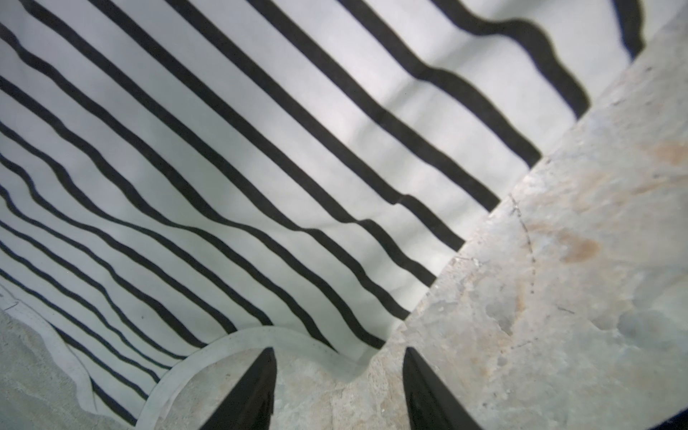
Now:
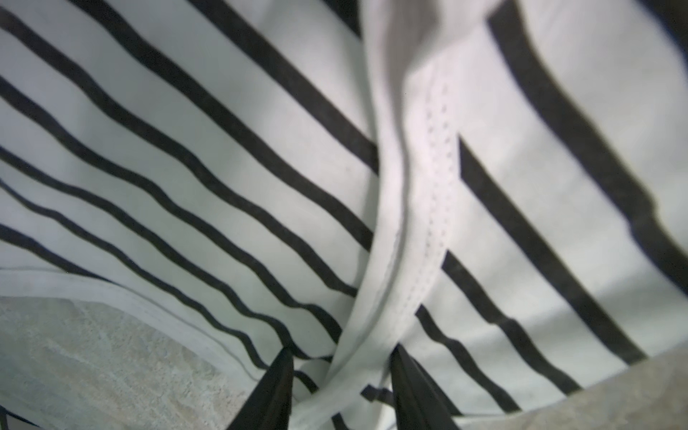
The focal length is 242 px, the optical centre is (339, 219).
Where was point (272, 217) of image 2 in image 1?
[137, 291]
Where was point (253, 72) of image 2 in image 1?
[110, 224]
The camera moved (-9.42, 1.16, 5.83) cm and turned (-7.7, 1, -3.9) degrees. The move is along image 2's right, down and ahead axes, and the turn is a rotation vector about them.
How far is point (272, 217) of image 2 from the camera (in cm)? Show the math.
Match in image 1: (137, 291)
Lens distortion: small
Without the rotation = (137, 291) rotated by (7.7, -1, 3.9) degrees = (132, 244)
Parallax in x = 132 - 272 = -140 px
Pixels from centre = 132 - 339 = -207 px
Depth = (focal length * move right - pixels from centre * move ahead) / parallax = (242 * (-9.42) - (-207) * 5.83) / (-140) = (-2279.64 - (-1206.81)) / (-140) = -1072.83 / (-140) = 7.7 cm
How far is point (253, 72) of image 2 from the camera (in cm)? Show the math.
Match in image 1: (110, 224)
Lens distortion: small, but non-square pixels can throw off triangulation
Depth by eye: about 5.8 cm
